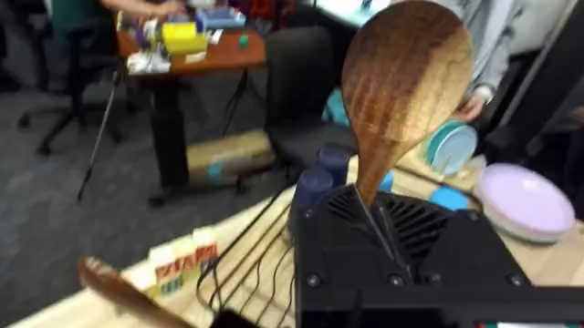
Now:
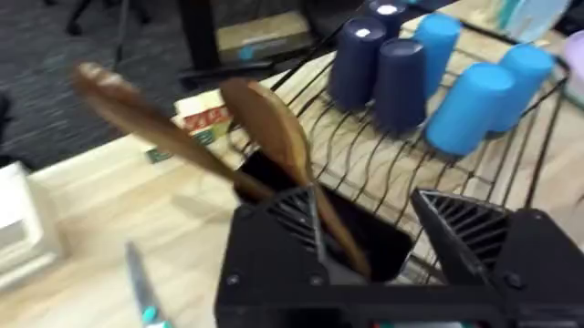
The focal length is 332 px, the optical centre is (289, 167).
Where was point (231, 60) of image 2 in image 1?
[199, 176]
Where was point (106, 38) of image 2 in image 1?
[76, 158]
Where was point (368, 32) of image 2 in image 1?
[319, 181]
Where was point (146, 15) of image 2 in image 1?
[119, 136]
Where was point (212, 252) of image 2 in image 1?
out of view
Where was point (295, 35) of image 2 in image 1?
[259, 151]
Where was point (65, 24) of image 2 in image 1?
[36, 146]
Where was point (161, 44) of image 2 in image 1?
[131, 162]
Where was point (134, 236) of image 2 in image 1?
out of view
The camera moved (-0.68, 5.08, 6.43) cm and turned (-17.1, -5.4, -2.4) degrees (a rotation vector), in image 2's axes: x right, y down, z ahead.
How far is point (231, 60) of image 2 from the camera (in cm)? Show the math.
Match in image 1: (199, 176)
Lens distortion: small
Without the rotation = (199, 176) rotated by (17.1, 5.4, 2.4) degrees = (231, 72)
Parallax in y = 72 - 60 = 12 px
Pixels from centre = 72 - 167 = -95 px
Depth = (focal length * move down - pixels from centre * move ahead) / parallax = (332 * 5.08 - (-95) * 6.43) / 12 = (1686.56 - (-610.85)) / 12 = 2297.41 / 12 = 191.5 cm
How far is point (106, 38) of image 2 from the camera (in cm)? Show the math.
Match in image 1: (76, 158)
Lens distortion: small
Without the rotation = (76, 158) rotated by (17.1, 5.4, 2.4) degrees = (110, 50)
Parallax in y = 50 - 38 = 12 px
Pixels from centre = 50 - 167 = -117 px
Depth = (focal length * move down - pixels from centre * move ahead) / parallax = (332 * 5.08 - (-117) * 6.43) / 12 = (1686.56 - (-752.31)) / 12 = 2438.87 / 12 = 203.2 cm
